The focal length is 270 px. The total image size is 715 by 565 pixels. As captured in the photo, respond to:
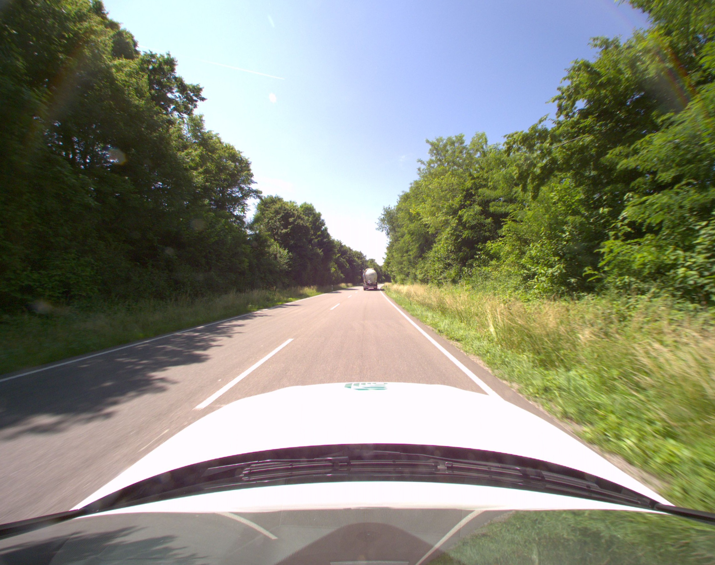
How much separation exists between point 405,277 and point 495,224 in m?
29.1

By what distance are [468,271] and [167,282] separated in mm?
18253

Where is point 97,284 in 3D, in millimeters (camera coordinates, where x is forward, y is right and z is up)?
(11300, -11190, -129)

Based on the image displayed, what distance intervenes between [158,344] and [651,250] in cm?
1244

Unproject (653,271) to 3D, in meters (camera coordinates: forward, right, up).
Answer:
(6.32, 6.89, 0.21)

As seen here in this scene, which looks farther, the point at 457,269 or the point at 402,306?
the point at 457,269

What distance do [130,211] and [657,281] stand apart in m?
19.0

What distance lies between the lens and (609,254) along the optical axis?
6485 millimetres

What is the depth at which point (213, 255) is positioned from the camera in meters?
20.6

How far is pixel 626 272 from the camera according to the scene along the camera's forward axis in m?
6.76

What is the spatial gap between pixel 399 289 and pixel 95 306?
76.0 ft

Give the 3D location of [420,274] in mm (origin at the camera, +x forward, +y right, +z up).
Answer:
(28928, 6261, 631)

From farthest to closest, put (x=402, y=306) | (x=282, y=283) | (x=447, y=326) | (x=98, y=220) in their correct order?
1. (x=282, y=283)
2. (x=402, y=306)
3. (x=98, y=220)
4. (x=447, y=326)

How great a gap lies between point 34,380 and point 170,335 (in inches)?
146

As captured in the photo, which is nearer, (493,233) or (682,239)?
(682,239)

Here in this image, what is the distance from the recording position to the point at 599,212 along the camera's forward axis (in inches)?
311

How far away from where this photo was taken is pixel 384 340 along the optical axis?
6.98 metres

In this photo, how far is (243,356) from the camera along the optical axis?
5.64m

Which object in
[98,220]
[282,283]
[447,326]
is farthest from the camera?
[282,283]

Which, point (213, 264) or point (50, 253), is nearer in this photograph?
point (50, 253)

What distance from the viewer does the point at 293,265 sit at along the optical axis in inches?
1524

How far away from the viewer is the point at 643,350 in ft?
12.8

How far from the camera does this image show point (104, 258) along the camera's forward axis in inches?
450
